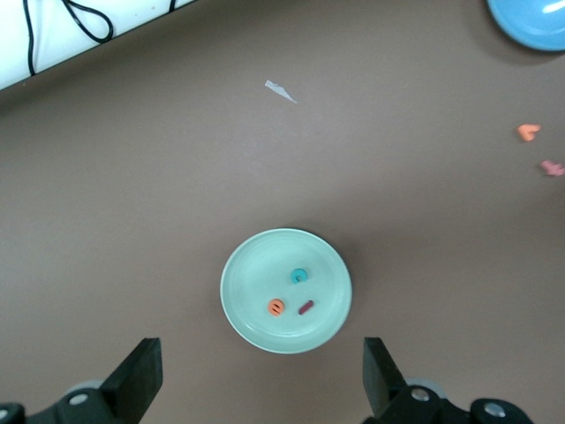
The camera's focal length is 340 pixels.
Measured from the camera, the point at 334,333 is 51.5 centimeters away.
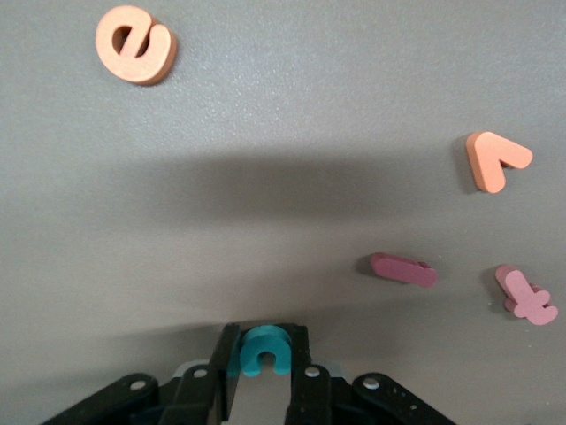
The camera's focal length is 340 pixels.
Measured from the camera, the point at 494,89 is 13.8 centimeters away.
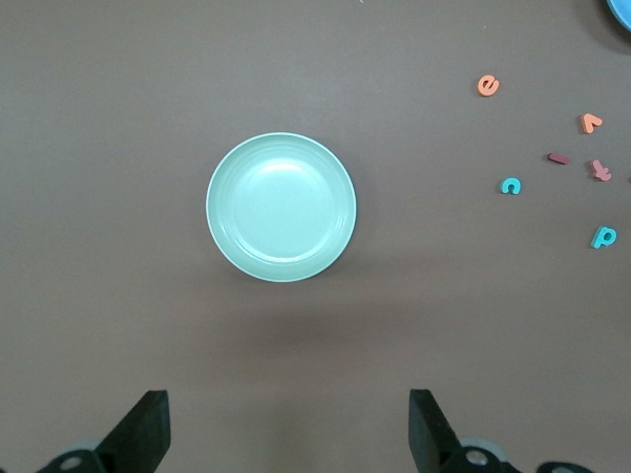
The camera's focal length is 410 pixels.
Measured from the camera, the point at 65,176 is 55.3 centimeters away.
